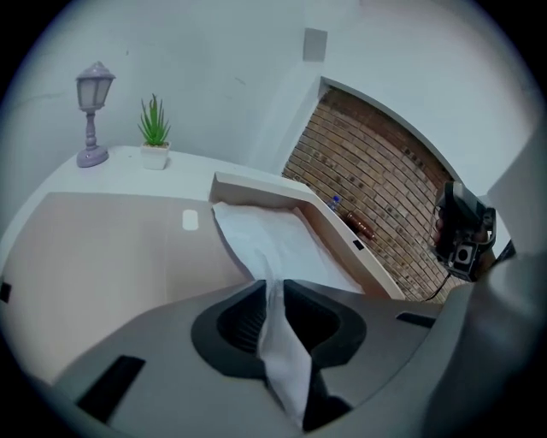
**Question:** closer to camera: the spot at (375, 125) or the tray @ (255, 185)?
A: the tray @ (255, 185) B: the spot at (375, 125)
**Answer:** A: the tray @ (255, 185)

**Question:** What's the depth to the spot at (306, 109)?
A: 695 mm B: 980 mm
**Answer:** A: 695 mm

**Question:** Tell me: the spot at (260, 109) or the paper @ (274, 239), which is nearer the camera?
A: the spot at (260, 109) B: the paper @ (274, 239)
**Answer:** B: the paper @ (274, 239)

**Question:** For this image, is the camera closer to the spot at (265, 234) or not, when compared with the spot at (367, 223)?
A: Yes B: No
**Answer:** A: Yes

